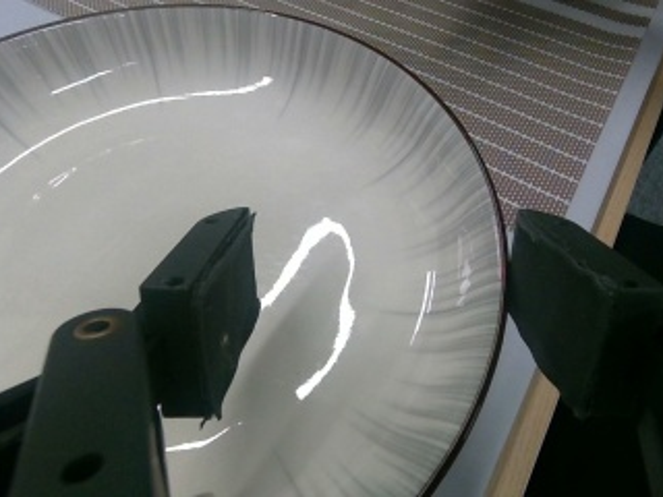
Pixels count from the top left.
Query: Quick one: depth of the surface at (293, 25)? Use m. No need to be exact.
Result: 0.16 m
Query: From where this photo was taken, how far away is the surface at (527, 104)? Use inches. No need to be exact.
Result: 8 in
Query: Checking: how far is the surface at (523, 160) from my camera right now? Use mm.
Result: 183 mm
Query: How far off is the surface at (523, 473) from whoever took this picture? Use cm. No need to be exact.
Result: 13 cm
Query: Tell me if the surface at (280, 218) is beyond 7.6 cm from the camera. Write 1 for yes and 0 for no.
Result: 1
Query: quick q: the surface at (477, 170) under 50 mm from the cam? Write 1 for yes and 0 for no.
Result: 0
